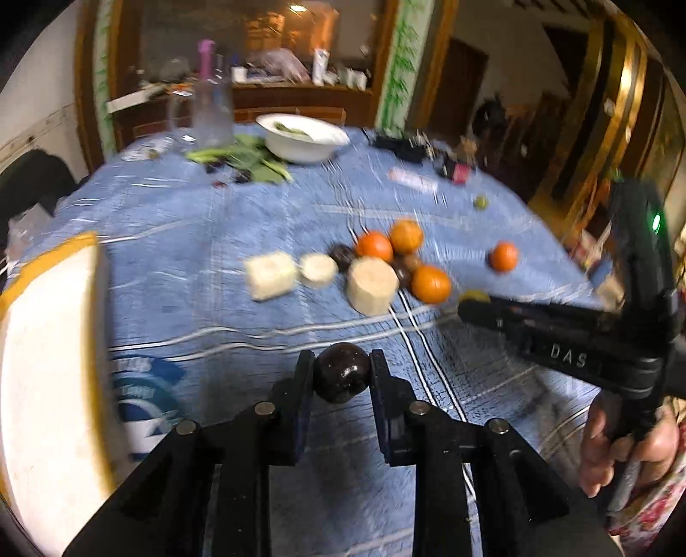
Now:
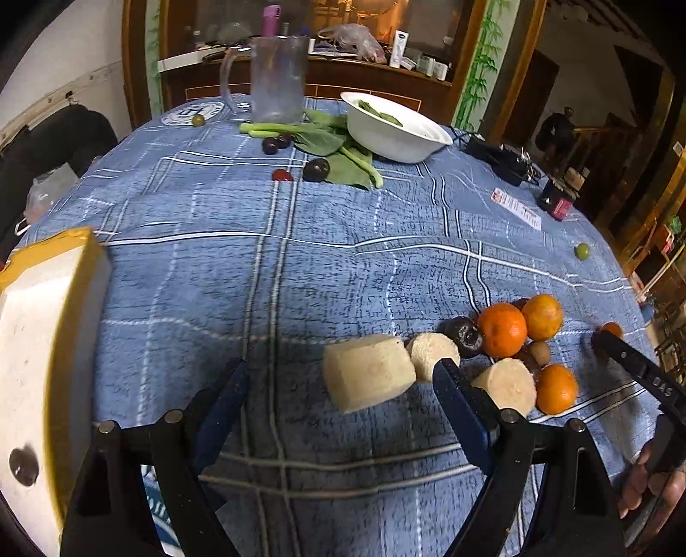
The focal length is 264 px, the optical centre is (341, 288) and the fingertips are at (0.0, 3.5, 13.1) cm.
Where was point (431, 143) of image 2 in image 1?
[333, 146]
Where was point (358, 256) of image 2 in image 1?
[266, 221]
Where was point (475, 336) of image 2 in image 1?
[348, 253]
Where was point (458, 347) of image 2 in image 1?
[335, 261]
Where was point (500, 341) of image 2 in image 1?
[367, 254]
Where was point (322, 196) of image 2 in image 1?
[245, 193]
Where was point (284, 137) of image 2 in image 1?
[219, 159]
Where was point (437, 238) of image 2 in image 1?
[326, 205]
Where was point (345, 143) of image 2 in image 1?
[265, 156]
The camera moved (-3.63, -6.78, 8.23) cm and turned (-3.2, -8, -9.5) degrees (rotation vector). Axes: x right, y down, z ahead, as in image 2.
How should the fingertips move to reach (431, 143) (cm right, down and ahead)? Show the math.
Match in image 1: (333, 146)
Lens distortion: too large to triangulate
Depth ≈ 25.3 cm
Right of the camera ≈ 10.1 cm
Down from the camera ≈ -16.4 cm
From the fingertips = (right, down, depth) - fingertips = (10.1, -16.4, 25.3) - (0.0, 3.5, 13.1) = (10.1, -19.9, 12.2) cm
Between the fingers? no
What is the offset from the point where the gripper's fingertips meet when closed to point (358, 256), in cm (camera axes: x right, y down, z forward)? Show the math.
Match in image 1: (266, 221)
Lens distortion: too large to triangulate
Depth ≈ 16.5 cm
Right of the camera = (x - centre x) × depth / focal length = (358 - 341) × 16.5 / 264 = 1.1 cm
Down from the camera = (y - centre y) × depth / focal length = (256 - 288) × 16.5 / 264 = -2.0 cm
From the fingertips = (right, down, depth) - fingertips = (1.1, -2.0, 16.5) - (0.0, 3.5, 13.1) = (1.1, -5.5, 3.4) cm
Between the fingers? no
